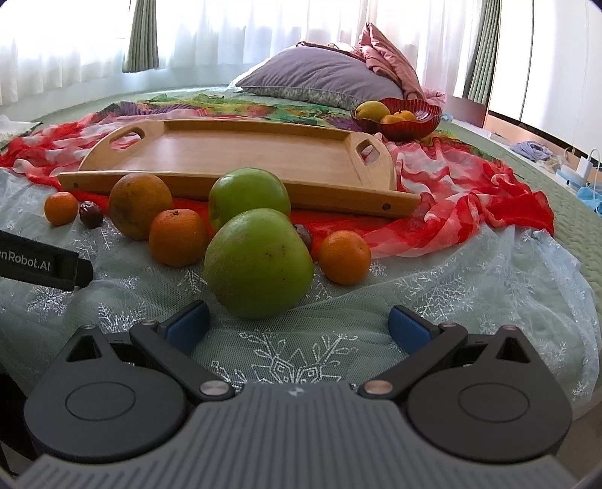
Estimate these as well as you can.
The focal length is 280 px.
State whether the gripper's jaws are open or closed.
The gripper's jaws are open, with a wide gap between them.
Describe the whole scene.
A robotic gripper with blue-lined jaws faces a group of round fruits, including green and orange ones, on a pale cover with a silvery snowflake pattern. Behind them are a light wooden tray on a red and white sheer cloth, a red bowl holding yellow and orange fruit, and a purple-grey pillow with pink fabric on it. Sheer white curtains and green drapes hang in the background.
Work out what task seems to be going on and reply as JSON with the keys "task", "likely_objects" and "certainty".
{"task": "apparently picking up fruit, perhaps to move it to the tray or bowl", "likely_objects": ["green fruit", "orange fruit", "wooden tray", "red bowl"], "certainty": "moderate, as nothing is being held yet"}
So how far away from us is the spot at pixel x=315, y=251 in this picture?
About 0.195 m
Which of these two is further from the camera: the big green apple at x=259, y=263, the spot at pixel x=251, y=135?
The spot at pixel x=251, y=135
